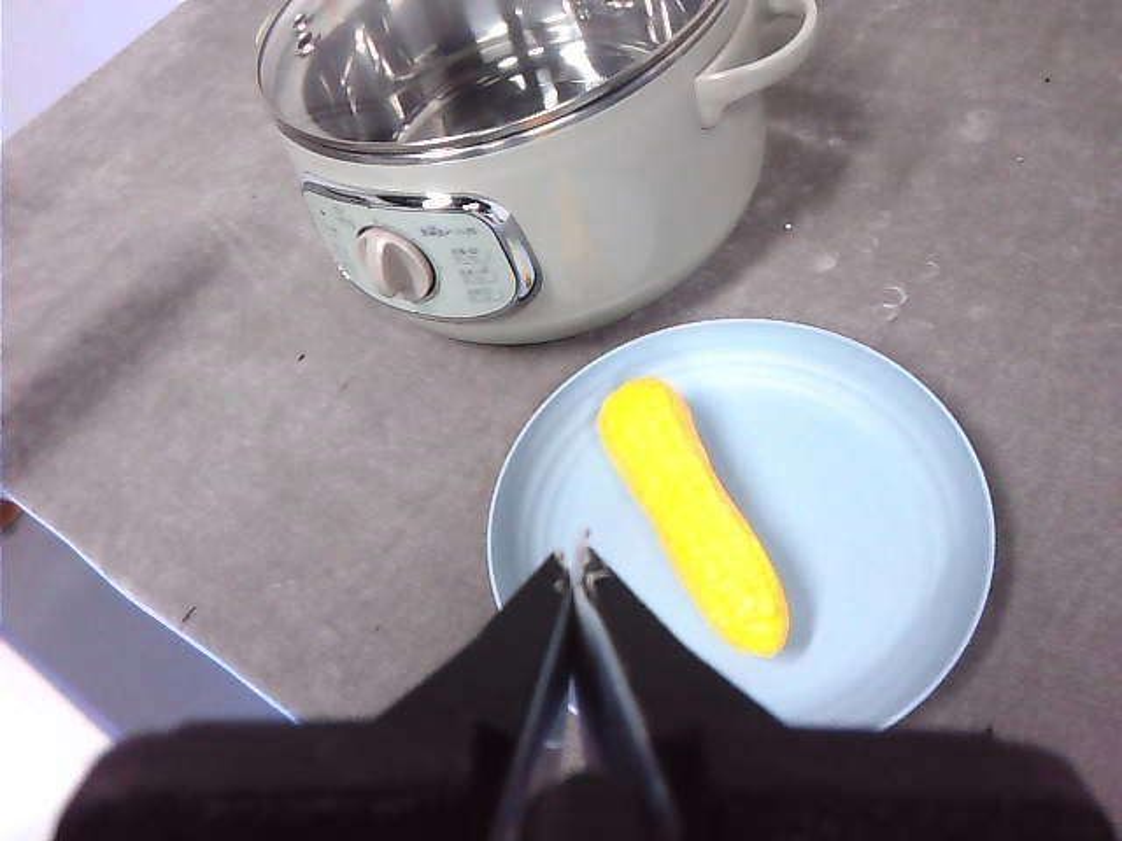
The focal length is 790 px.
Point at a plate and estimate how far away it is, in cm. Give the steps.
Pixel: (894, 473)
Edges: (534, 415), (987, 599)
Size in the image = √((987 - 534)² + (599 - 415)²) = 489 px
True size ≈ 19.9 cm
Distance from the camera = focal length · true size / size in the image = 790 · 19.9 / 489 = 32.1 cm
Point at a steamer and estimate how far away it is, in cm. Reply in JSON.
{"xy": [577, 193], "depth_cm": 33.0}
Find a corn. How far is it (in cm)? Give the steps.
Pixel: (691, 514)
Edges: (623, 383), (769, 657)
Size in the image = √((769 - 623)² + (657 - 383)²) = 310 px
True size ≈ 13.1 cm
Distance from the camera = focal length · true size / size in the image = 790 · 13.1 / 310 = 33.4 cm
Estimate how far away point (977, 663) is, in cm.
29.2
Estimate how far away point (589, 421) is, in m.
0.378
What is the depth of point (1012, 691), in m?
0.284
